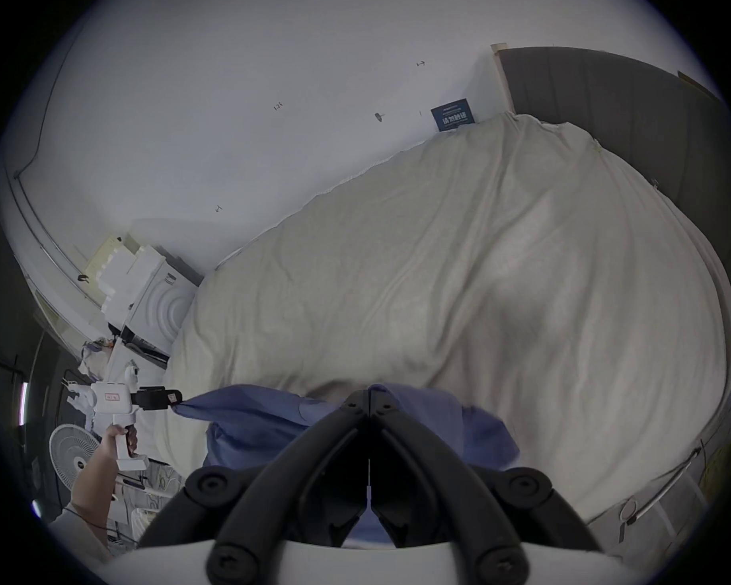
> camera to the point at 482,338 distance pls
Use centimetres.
Looks like 27.9 cm.
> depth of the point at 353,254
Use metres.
It's about 0.528 m away.
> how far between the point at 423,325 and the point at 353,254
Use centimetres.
Just about 26.4 cm.
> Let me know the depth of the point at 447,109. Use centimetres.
Maybe 73.6 cm.
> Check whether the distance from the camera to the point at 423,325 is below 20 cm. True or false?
False.
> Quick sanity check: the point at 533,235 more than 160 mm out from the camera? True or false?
True.
